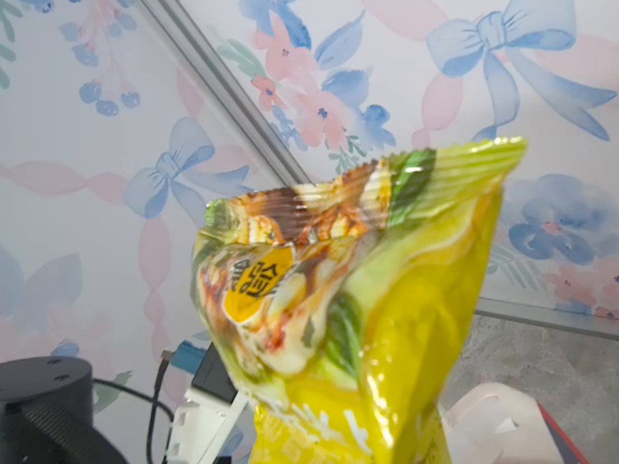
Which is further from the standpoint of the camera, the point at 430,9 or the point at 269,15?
the point at 269,15

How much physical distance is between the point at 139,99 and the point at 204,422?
18.50 inches

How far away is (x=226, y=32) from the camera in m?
0.614

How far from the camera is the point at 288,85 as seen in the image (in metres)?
0.610

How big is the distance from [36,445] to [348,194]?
8.14 inches

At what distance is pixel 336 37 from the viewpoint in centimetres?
49.7

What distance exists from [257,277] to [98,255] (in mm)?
529

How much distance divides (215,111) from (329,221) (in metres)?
0.600

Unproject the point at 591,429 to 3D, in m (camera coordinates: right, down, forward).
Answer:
(0.310, 0.206, 0.436)

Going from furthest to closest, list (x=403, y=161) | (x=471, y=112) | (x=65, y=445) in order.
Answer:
1. (x=471, y=112)
2. (x=65, y=445)
3. (x=403, y=161)

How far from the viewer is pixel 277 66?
0.599 metres

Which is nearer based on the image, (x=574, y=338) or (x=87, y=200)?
(x=574, y=338)

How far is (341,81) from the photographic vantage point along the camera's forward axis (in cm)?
54.1

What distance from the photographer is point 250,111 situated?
688mm

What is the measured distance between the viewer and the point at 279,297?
0.364 feet

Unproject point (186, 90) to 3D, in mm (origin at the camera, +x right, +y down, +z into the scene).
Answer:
(-159, -181, 660)

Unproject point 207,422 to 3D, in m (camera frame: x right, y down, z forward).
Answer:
(-0.054, 0.100, 0.263)

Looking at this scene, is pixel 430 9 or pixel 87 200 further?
pixel 87 200

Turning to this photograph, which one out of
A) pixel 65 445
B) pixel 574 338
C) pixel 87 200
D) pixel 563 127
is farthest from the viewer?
pixel 87 200

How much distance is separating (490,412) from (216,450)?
16.7 cm

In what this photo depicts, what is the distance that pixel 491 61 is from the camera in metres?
0.394

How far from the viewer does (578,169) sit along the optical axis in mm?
408

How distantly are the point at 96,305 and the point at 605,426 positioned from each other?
1.986 feet
